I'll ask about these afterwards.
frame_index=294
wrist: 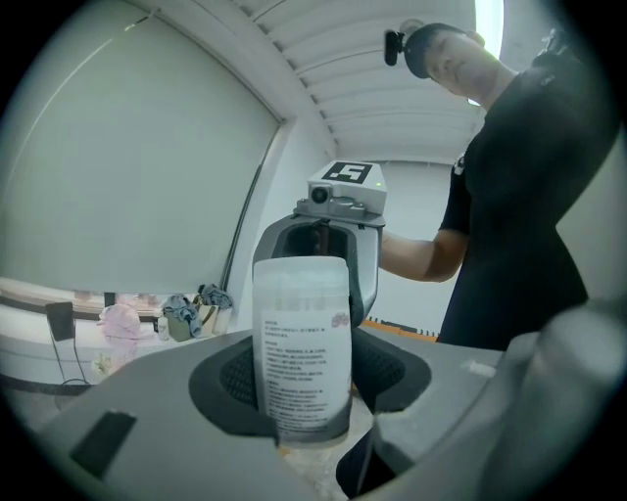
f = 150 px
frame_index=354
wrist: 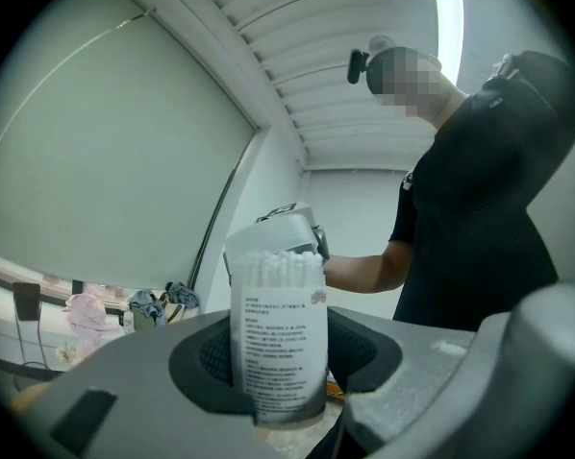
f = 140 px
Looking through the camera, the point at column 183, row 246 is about 1.12m away.
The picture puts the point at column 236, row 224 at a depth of 1.30m.
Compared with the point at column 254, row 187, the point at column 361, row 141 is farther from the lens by 0.25m.
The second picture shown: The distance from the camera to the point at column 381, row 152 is 1.76m.
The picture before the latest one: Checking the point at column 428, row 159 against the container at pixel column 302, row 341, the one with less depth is the container at pixel column 302, row 341.
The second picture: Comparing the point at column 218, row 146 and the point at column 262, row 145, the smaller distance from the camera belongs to the point at column 218, row 146.
